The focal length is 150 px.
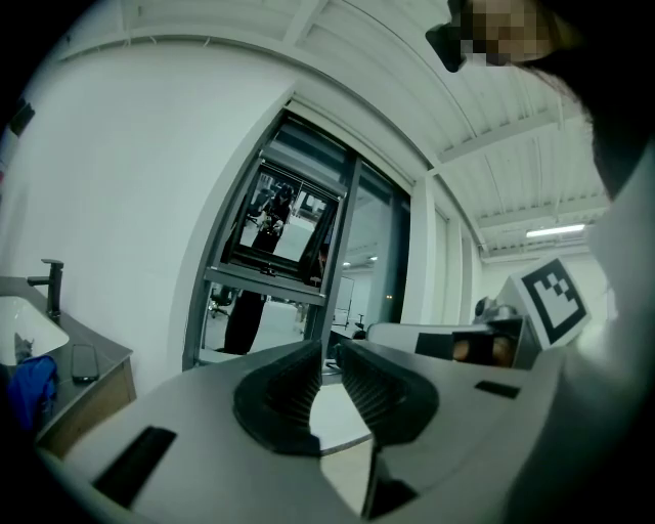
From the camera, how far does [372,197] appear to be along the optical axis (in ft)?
5.344

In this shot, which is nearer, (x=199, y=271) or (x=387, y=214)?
(x=199, y=271)

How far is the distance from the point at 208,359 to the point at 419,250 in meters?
1.947

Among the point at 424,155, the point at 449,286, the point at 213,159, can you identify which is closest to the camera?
the point at 213,159

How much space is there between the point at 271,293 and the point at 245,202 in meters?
0.572

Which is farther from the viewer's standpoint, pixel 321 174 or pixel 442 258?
pixel 442 258

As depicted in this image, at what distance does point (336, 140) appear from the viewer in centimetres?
130.2

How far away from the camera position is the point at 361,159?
127.7cm

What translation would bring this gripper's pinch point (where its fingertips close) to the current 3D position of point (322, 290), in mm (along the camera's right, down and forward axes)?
(-55, 138, 906)

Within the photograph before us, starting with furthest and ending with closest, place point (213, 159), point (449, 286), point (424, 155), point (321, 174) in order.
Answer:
point (449, 286)
point (424, 155)
point (321, 174)
point (213, 159)

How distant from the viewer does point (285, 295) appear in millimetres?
899

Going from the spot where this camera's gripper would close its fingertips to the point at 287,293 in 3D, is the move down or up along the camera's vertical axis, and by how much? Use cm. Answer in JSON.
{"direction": "down", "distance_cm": 13.9}

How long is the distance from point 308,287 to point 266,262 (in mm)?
304

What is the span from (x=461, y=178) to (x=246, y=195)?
2429mm

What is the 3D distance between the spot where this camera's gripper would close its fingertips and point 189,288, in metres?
0.809

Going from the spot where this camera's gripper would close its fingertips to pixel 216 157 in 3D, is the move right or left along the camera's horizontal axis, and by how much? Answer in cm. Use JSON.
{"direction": "left", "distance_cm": 49.8}

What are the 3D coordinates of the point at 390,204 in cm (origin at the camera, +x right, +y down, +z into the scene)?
(74.3, -70.7, 176.8)

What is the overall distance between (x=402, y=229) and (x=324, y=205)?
121.0 centimetres

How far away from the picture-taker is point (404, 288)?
69.65 inches

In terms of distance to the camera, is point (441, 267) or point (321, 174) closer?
point (321, 174)

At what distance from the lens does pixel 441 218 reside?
203.9 centimetres

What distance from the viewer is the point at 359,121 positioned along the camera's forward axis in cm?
112.5

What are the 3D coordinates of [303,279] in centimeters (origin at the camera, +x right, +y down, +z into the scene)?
(-17.5, 12.2, 100.5)

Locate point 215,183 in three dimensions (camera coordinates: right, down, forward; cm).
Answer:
(-46.8, -31.9, 50.8)

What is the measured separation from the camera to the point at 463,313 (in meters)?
2.132

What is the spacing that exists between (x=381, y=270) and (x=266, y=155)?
1458mm

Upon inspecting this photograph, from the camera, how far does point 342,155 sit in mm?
1396
